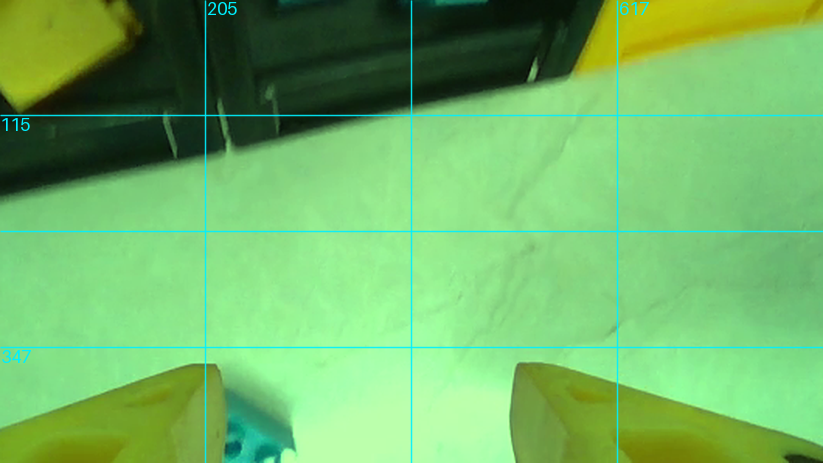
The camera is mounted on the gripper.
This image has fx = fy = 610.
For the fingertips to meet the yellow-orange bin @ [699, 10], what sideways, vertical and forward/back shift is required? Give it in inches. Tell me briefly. The yellow-orange bin @ [699, 10] is 4.7 inches right, 1.1 inches up and 5.8 inches forward.
